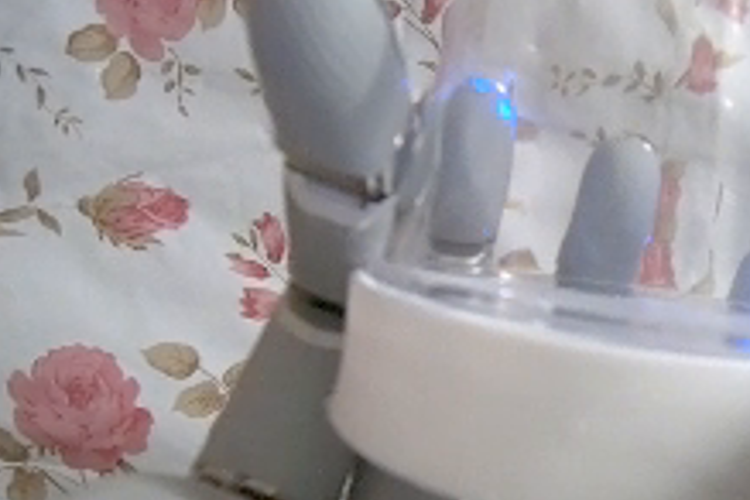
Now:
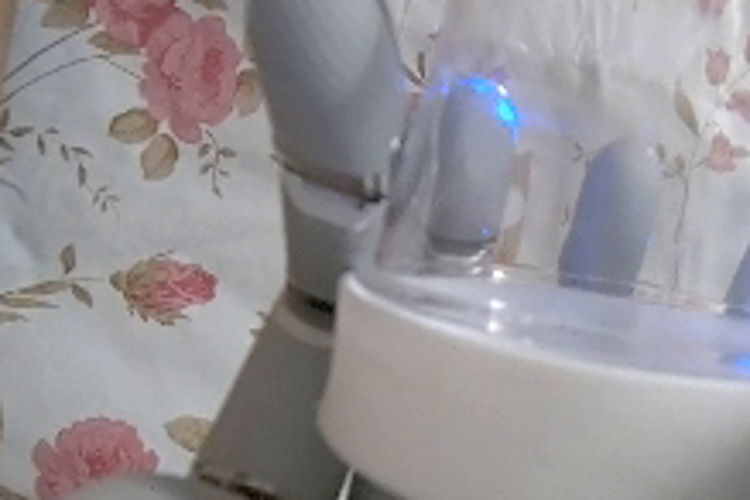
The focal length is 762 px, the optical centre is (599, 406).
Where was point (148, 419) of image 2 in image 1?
[127, 346]
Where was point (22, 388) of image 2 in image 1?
out of view
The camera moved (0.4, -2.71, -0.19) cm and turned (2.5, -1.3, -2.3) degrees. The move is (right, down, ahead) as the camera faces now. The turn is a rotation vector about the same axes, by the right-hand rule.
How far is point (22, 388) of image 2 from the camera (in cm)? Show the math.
In image 1: out of view, so can't triangulate
Depth by eye ≈ 39.1 cm
